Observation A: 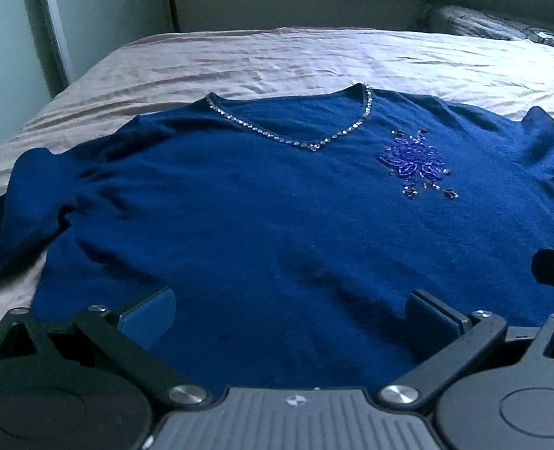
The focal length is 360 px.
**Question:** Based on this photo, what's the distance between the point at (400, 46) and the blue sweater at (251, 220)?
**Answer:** about 0.454 m

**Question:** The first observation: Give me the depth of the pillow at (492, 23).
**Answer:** about 0.870 m

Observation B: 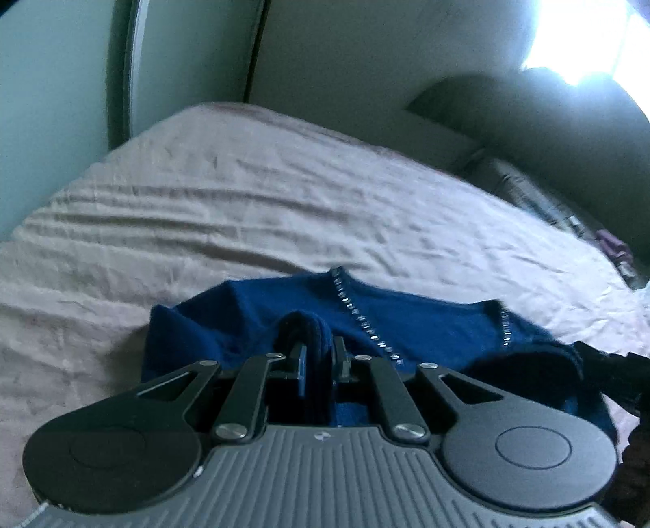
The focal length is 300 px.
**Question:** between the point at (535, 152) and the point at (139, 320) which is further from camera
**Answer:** the point at (535, 152)

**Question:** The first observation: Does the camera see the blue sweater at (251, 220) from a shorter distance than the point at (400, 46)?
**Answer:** yes

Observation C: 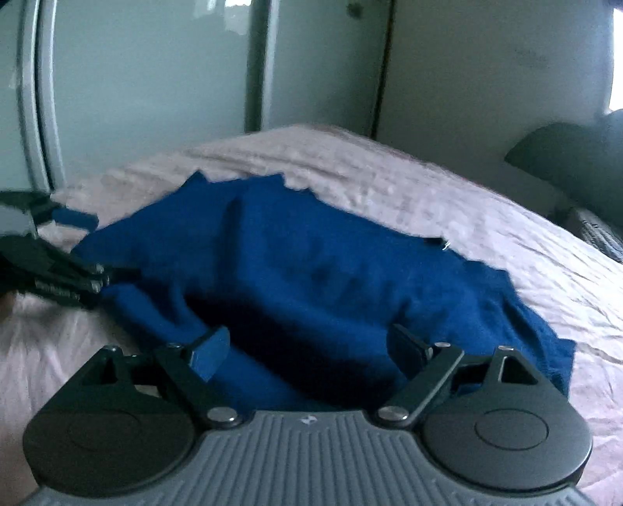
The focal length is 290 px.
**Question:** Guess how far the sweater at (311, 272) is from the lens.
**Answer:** about 0.249 m

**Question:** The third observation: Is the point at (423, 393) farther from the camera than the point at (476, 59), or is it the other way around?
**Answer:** the point at (476, 59)

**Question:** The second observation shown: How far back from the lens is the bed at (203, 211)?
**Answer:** about 0.264 m

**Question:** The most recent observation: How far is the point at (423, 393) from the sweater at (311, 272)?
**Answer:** about 0.188 m

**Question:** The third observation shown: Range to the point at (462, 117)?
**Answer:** about 1.150 m

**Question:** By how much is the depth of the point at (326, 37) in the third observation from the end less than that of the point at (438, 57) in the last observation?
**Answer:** 0.507 m

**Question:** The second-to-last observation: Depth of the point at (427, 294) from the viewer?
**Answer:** about 0.278 m

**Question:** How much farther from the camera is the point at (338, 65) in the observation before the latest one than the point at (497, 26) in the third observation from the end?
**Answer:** 0.270 m

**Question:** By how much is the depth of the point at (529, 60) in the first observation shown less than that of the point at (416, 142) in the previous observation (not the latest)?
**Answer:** 0.749 m

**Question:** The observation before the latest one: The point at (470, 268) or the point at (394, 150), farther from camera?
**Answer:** the point at (394, 150)

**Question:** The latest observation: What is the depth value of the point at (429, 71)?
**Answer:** about 1.149 m

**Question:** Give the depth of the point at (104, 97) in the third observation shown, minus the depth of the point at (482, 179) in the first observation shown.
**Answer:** 0.273 m

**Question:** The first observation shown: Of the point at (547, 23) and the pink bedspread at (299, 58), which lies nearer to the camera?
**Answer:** the pink bedspread at (299, 58)

